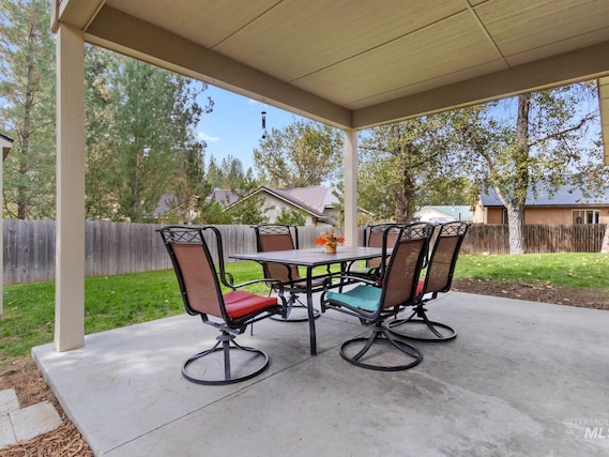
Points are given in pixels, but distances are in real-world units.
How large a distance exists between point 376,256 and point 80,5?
3058 mm

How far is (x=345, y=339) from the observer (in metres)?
2.95

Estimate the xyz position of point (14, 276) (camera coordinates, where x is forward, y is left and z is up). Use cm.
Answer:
(523, 462, -77)

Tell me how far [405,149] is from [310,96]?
6.54 m

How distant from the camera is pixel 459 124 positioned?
9.49 metres

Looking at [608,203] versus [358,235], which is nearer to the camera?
[358,235]

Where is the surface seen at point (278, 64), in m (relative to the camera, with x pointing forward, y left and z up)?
(3.88, 0.30, 1.90)

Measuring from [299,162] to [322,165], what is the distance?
160 cm

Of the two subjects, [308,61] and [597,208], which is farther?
[597,208]

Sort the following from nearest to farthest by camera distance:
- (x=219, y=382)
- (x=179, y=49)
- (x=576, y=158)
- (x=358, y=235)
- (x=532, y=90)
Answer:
(x=219, y=382), (x=179, y=49), (x=532, y=90), (x=358, y=235), (x=576, y=158)

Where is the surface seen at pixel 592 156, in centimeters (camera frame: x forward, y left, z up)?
(944, -801, 200)

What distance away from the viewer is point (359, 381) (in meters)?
2.14

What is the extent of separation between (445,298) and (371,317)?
269cm

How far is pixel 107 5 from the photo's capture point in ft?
9.07

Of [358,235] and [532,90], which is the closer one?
[532,90]

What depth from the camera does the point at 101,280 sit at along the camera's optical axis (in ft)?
19.0

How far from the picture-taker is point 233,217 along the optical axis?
9356 mm

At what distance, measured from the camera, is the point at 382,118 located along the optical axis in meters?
5.19

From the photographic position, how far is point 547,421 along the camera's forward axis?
1.71m

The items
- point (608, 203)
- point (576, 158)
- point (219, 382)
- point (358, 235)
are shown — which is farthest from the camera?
point (608, 203)

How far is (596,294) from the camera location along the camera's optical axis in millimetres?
5096

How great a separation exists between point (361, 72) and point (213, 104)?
16.5ft

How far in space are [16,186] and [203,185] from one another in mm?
3646
